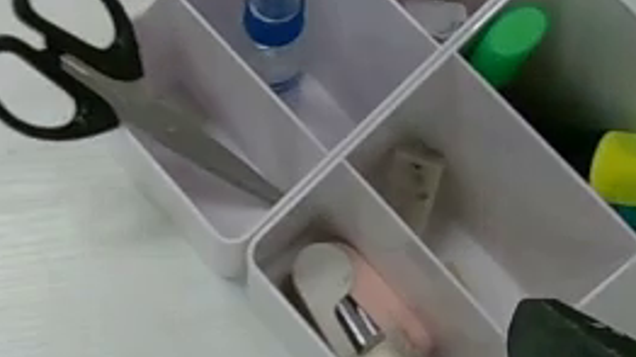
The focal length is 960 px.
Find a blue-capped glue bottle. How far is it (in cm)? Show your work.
Pixel: (275, 3)
Endpoints: (243, 23), (304, 23)
Span in the image = 304 - 243 = 61 px
Physical span ≈ 2.2 cm
Distance from the camera = focal length × physical span / span in the image = 960 × 2.2 / 61 = 34.6 cm
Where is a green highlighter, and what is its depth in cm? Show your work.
Pixel: (513, 35)
Endpoints: (483, 74), (535, 7)
Span in the image = √((535 - 483)² + (74 - 7)²) = 85 px
Physical span ≈ 2.8 cm
Distance from the camera = focal length × physical span / span in the image = 960 × 2.8 / 85 = 31.6 cm
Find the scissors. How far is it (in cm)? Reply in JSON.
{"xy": [103, 78], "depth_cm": 36.3}
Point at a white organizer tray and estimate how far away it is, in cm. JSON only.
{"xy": [518, 229], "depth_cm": 38.3}
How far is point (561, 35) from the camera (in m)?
0.349
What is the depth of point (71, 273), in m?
0.425
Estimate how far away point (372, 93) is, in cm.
40.8
